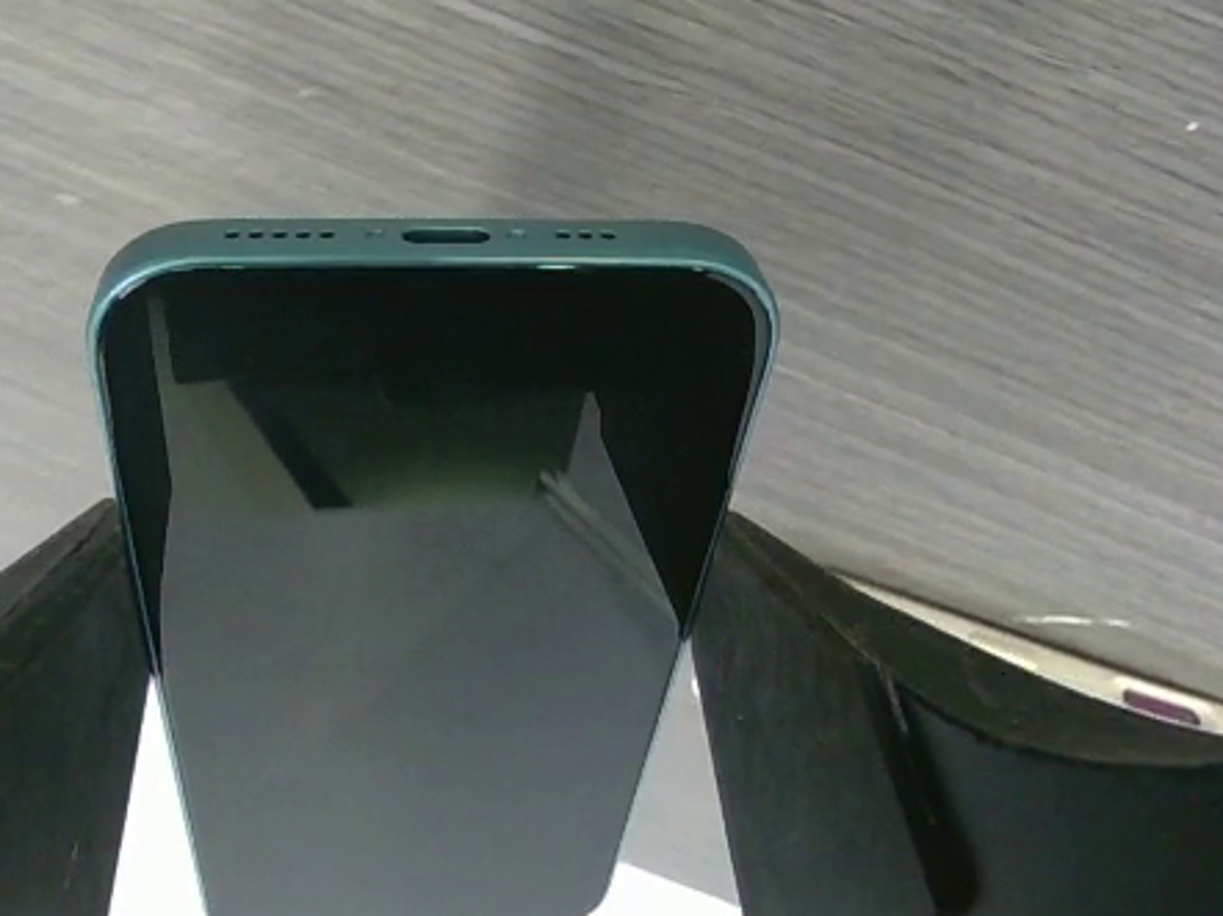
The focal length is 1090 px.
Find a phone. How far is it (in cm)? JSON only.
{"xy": [427, 455], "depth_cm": 11.5}
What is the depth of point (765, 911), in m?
0.114
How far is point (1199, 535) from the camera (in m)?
0.223
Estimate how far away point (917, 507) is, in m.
0.242
